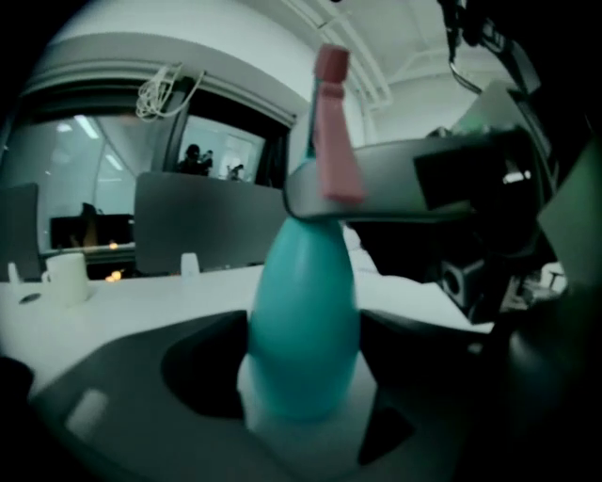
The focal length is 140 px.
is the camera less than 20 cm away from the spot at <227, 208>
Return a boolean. false
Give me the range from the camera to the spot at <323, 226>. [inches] It's about 2.7 in away.
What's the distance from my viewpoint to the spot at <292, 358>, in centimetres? About 5.2 cm.
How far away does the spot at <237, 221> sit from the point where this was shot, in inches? Looks like 14.6 in.
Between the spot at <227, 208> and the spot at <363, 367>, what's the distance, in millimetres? I get 414 mm.
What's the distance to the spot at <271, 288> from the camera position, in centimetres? I'd say 6.1 cm.
